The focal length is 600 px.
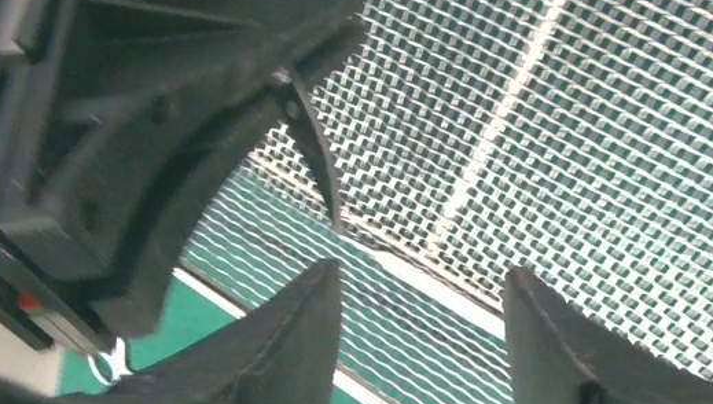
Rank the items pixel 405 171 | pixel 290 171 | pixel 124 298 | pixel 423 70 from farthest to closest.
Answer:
1. pixel 290 171
2. pixel 405 171
3. pixel 423 70
4. pixel 124 298

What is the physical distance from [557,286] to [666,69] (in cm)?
9.6

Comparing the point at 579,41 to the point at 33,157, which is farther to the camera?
the point at 579,41

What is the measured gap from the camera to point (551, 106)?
8.02 inches

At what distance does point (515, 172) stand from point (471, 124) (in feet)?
0.082

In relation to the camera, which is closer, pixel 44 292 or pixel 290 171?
pixel 44 292

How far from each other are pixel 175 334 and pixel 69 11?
10.51 inches

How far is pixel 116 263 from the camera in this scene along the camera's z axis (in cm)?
15.7

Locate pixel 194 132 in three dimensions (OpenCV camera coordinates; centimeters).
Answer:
(-4.5, -2.0, 17.5)

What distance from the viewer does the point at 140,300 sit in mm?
160

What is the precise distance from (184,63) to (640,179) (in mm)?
152

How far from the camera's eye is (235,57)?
0.546 ft

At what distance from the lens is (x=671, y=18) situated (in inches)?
6.78

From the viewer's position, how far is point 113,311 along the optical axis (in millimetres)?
156

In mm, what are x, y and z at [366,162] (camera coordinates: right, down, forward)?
(5, -17, 257)

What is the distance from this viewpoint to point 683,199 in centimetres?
19.4

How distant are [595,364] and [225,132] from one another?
0.129m

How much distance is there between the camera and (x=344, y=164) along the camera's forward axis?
26.5 cm

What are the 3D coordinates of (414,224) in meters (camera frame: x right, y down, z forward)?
(0.026, 0.010, 0.257)

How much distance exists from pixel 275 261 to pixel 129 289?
5.95 inches

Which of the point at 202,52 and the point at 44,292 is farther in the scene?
the point at 202,52

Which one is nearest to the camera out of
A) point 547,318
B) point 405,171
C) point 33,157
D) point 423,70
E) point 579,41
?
point 547,318

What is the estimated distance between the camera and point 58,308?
0.481ft
